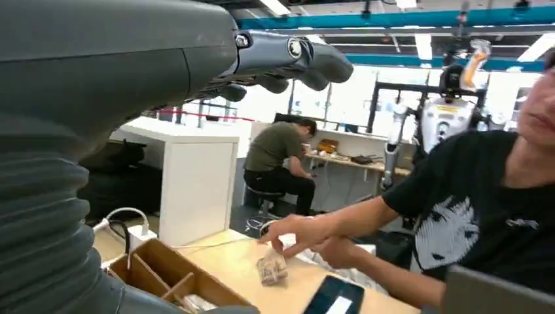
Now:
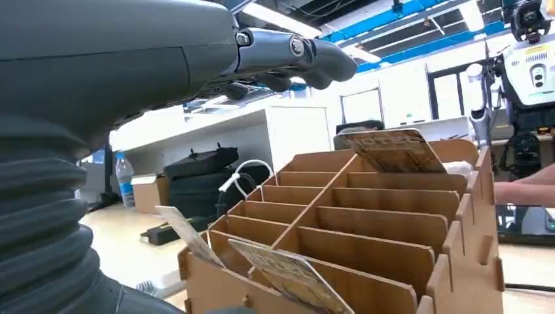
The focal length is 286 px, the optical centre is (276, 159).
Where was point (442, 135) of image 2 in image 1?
[363, 150]
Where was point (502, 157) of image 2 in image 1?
[398, 189]
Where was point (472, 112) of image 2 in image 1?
[388, 144]
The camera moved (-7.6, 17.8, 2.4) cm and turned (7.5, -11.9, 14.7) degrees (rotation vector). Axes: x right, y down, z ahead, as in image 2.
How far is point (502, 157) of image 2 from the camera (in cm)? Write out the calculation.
Same point in image 1: (398, 189)
Lens distortion: small
With the camera's turn undone = (398, 189) rotated by (-7.5, 11.9, -14.7) degrees = (488, 188)
Parallax in y = 188 - 157 = 31 px
Pixels from centre = 188 - 159 = 29 px
Depth = (focal length · move down - pixels from centre · move ahead) / parallax = (286 · 17.8 - 29 · 2.4) / 31 = (5090.8 - 69.6) / 31 = 5021.2 / 31 = 162.0 cm
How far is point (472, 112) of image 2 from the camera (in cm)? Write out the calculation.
Same point in image 1: (388, 144)
Lens distortion: small
With the camera's turn undone = (388, 144) rotated by (-7.5, 11.9, -14.7) degrees = (459, 143)
Parallax in y = 143 - 112 = 31 px
Pixels from centre = 143 - 159 = -16 px
Depth = (focal length · move down - pixels from centre · move ahead) / parallax = (286 · 17.8 - (-16) · 2.4) / 31 = (5090.8 - (-38.4)) / 31 = 5129.2 / 31 = 165.5 cm
